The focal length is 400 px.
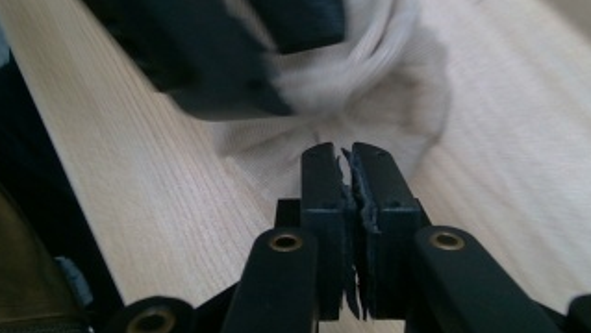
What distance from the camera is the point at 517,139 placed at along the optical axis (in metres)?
0.125

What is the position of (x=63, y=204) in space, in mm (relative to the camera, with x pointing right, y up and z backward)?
(-132, -21, -235)

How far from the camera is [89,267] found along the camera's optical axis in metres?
0.227

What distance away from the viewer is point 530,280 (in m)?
0.116

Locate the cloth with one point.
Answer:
[380, 84]

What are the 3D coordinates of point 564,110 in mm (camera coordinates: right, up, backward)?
(86, 18, -124)

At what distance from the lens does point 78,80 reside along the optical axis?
16.1 cm

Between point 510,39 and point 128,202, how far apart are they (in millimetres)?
144

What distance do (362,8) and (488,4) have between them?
64 mm

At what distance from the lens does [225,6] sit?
6.8cm

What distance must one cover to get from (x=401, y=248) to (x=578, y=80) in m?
0.107

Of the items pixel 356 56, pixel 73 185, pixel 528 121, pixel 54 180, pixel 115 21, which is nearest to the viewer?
pixel 115 21

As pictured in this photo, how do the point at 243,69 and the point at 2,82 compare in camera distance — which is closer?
the point at 243,69

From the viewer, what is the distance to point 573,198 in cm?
11.8

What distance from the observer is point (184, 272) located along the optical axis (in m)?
0.135

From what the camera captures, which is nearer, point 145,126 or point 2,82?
point 145,126

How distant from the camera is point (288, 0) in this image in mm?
81

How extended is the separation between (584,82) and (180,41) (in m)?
0.127
